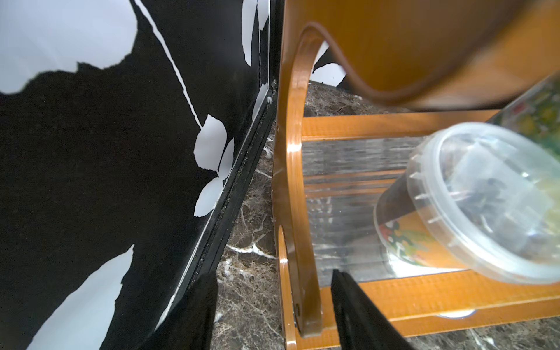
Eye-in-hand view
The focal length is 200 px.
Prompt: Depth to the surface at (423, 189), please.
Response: 9.0 cm.

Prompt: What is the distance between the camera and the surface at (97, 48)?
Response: 11.1 cm.

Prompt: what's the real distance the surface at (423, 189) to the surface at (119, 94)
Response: 18.5 cm.

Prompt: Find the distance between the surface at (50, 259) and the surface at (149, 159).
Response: 8.4 cm.

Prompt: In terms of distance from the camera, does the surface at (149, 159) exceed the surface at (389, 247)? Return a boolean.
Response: True

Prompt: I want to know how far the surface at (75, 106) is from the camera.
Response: 10.8 cm.

